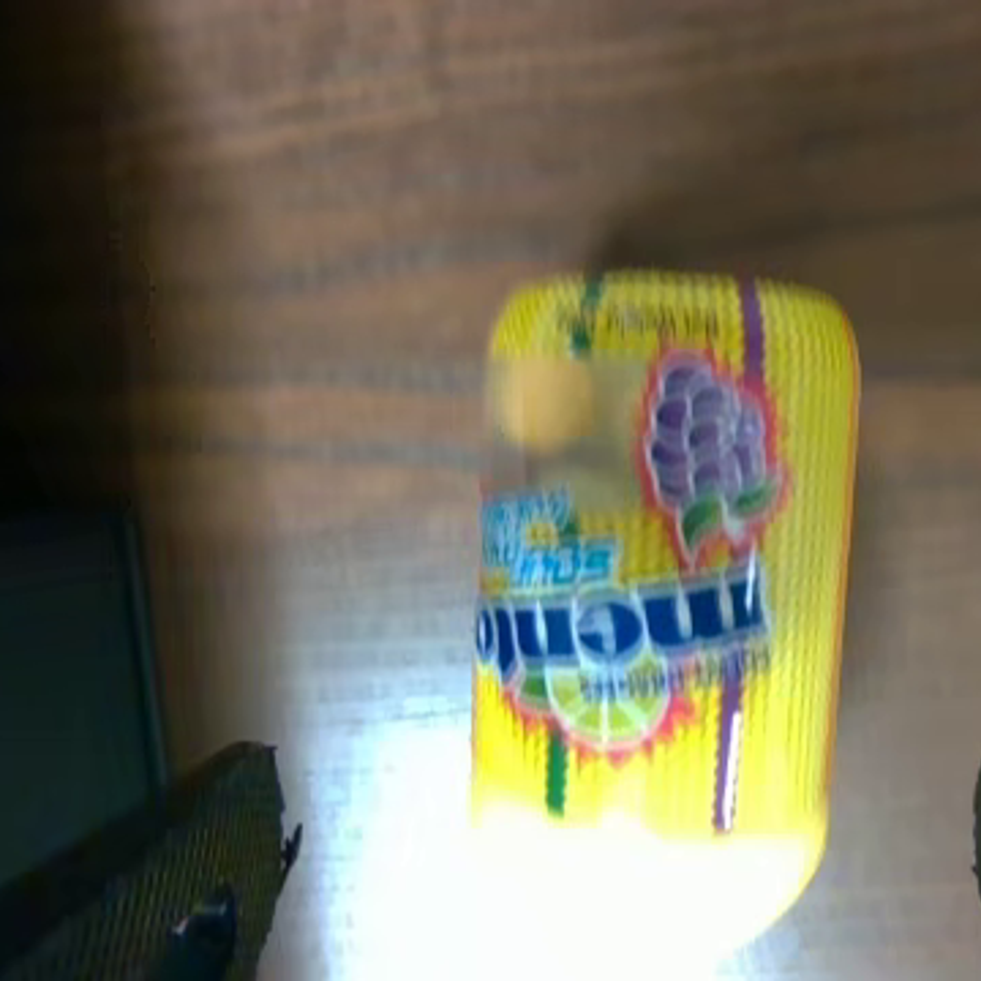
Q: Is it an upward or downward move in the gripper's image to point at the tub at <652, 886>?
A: down
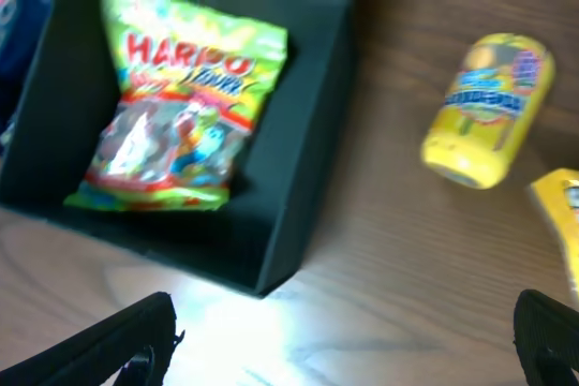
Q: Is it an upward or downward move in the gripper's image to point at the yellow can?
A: up
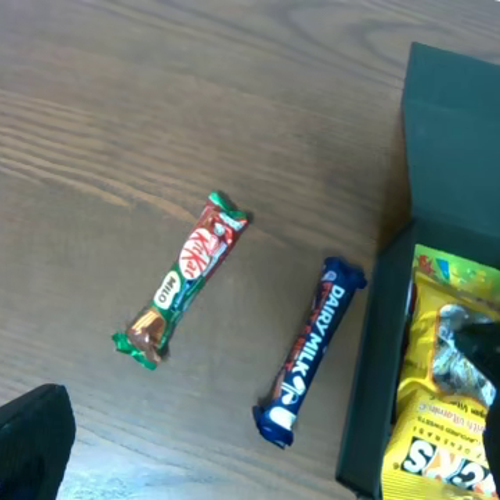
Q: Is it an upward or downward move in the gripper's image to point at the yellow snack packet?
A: down
